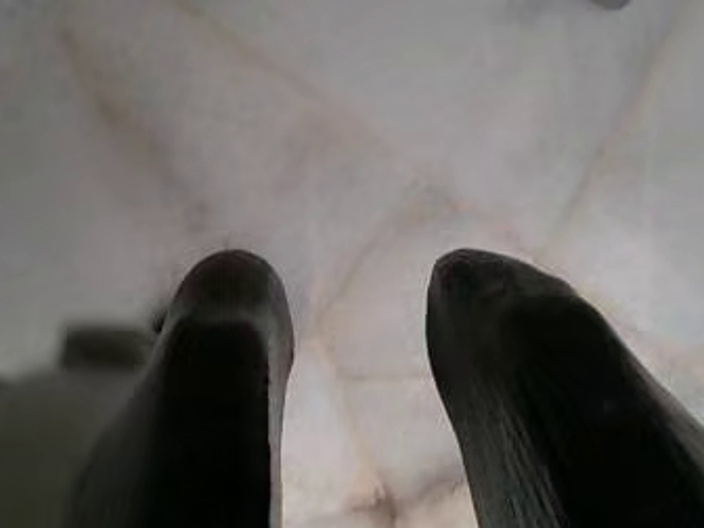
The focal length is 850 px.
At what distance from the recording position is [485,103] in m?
0.67

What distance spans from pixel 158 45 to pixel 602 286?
397mm

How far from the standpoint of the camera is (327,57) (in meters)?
0.66

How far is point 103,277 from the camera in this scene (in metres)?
0.64

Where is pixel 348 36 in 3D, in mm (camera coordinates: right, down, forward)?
(-3, -179, 659)

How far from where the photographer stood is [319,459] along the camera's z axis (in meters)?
0.67

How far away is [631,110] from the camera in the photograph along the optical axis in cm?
68.7

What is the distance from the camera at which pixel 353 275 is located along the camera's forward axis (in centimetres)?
66.4

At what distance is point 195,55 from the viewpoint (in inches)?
25.40

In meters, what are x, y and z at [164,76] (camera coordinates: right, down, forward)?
(-0.147, -0.147, 0.643)

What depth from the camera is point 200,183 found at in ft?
2.13

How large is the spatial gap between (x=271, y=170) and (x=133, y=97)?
0.12 meters

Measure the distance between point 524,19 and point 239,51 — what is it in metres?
0.23

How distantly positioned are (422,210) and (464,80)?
10.8 cm

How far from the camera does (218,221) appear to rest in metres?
0.65

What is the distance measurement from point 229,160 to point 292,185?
0.05 m

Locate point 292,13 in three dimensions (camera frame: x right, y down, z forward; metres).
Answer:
(-0.047, -0.197, 0.653)

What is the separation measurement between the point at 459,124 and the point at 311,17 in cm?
14.4
